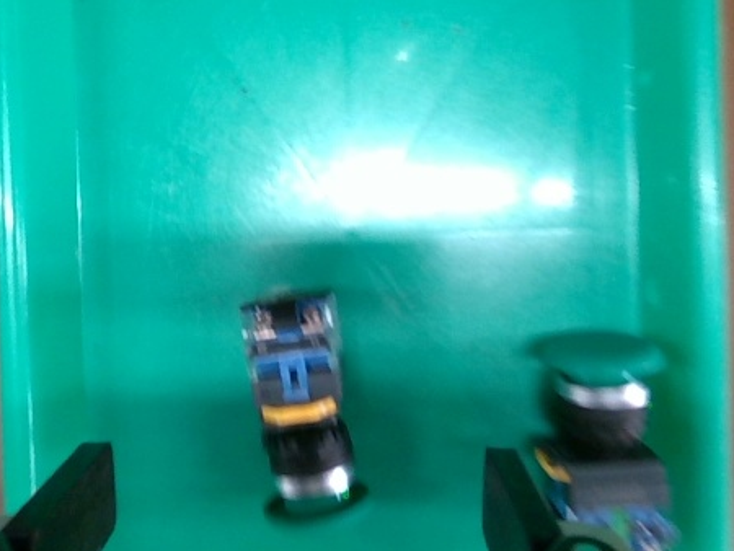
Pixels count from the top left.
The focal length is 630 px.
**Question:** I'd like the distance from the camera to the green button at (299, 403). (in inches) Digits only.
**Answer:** 8.3

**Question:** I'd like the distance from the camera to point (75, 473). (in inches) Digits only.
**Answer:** 5.2

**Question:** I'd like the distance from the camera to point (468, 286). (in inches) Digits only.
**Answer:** 9.5

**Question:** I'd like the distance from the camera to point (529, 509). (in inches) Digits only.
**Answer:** 4.8

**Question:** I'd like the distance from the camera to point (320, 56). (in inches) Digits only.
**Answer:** 9.2

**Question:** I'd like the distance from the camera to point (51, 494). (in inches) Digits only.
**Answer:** 4.9

